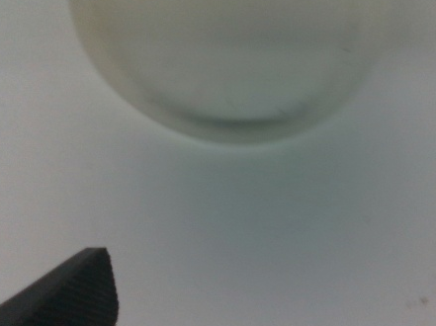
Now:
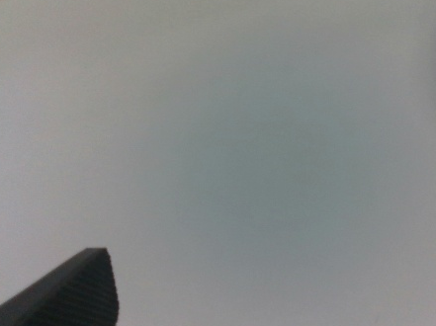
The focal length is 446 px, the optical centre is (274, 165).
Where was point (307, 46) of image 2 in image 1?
out of view
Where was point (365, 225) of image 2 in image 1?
[370, 126]
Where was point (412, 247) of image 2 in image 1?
[415, 163]
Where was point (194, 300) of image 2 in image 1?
[143, 161]
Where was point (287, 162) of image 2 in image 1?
[298, 30]
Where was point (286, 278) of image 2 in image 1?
[265, 162]
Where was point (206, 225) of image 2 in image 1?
[180, 75]
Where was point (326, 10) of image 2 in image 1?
out of view
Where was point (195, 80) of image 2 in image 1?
out of view
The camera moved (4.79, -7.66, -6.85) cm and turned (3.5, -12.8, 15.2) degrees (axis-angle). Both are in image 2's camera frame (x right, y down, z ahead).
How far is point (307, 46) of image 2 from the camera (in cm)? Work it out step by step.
In image 1: out of view, so can't triangulate
Depth by eye ≈ 36.9 cm
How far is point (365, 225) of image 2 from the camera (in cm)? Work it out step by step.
In image 1: (370, 126)
Lens distortion: small
Without the rotation = (370, 126) rotated by (-3.5, 12.8, -15.2) degrees = (468, 112)
Parallax in y = 112 - 225 = -113 px
Pixels from centre = 112 - 165 = -53 px
Depth = (focal length · move down - pixels from centre · move ahead) / parallax = (446 · (-7.66) - (-53) · (-6.85)) / (-113) = (-3416.36 - 363.05) / (-113) = -3779.41 / (-113) = 33.4 cm
